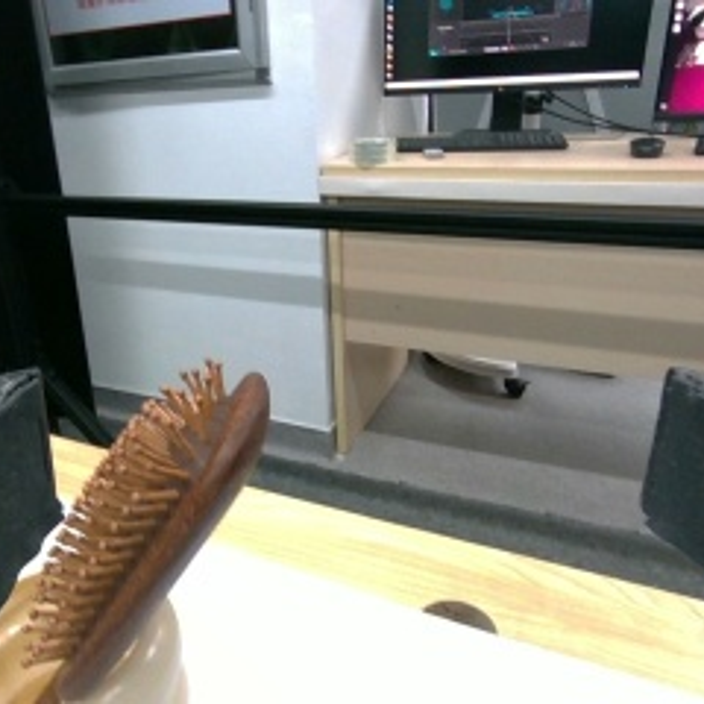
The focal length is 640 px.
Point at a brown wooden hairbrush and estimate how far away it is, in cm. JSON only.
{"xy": [162, 491], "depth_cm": 19.1}
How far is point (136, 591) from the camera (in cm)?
19.5
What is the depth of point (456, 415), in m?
1.789
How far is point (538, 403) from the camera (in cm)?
181.7
